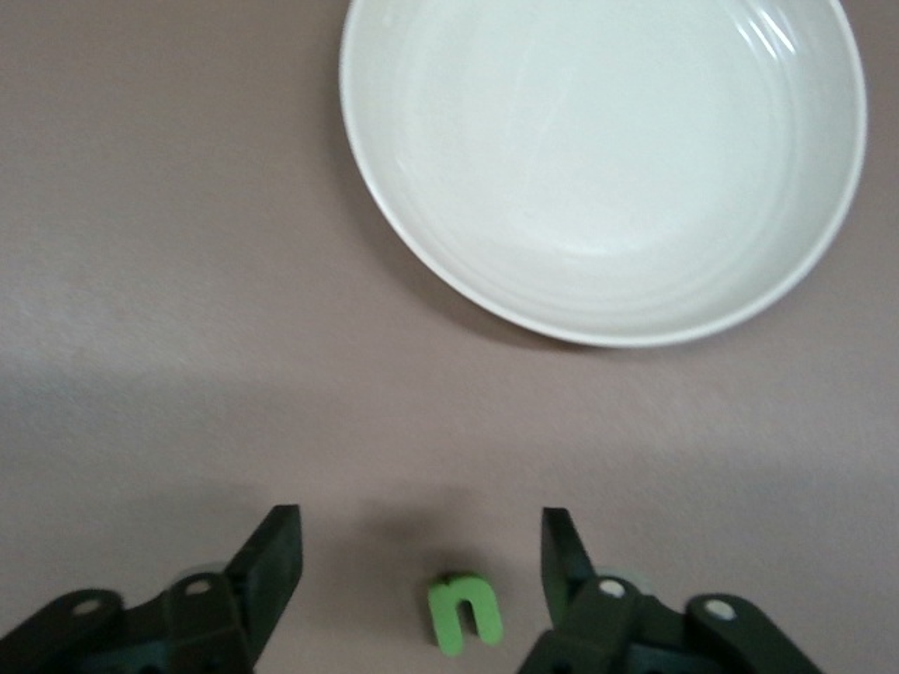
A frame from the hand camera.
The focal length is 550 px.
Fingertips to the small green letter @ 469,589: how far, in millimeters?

roughly 37 mm

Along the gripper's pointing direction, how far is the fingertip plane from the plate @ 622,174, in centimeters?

Something like 6.7 cm.

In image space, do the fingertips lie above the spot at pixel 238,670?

Yes.

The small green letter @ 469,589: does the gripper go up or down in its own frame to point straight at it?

It's down in the gripper's frame.

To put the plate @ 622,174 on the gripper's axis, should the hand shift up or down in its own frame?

Move up.

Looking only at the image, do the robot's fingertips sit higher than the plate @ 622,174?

No.

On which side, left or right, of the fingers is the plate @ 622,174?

Going by the photo, right.

